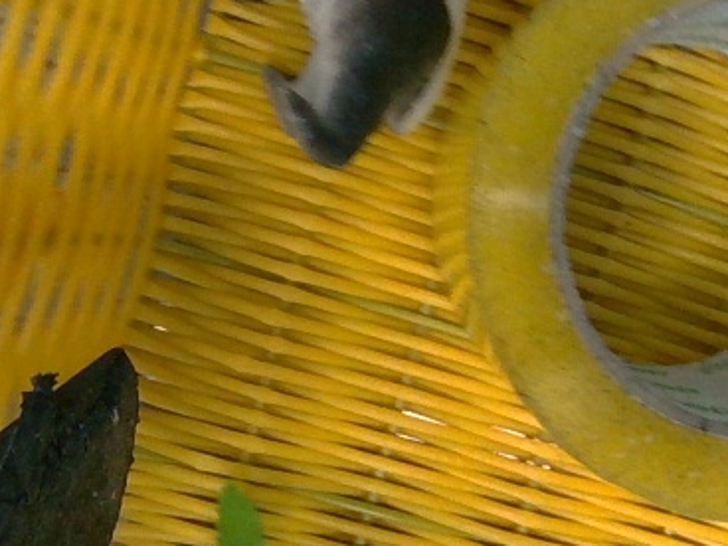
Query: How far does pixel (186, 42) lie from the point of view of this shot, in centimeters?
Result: Close to 16.8 centimeters.
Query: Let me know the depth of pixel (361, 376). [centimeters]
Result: 18.2 centimeters.
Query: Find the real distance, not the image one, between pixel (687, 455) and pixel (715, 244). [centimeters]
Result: 6.6 centimeters
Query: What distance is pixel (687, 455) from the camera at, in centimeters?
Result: Somewhere near 13.6 centimeters.
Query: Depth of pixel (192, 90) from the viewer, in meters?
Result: Roughly 0.174 meters from the viewpoint.
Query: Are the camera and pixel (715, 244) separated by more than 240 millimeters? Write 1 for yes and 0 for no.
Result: 0
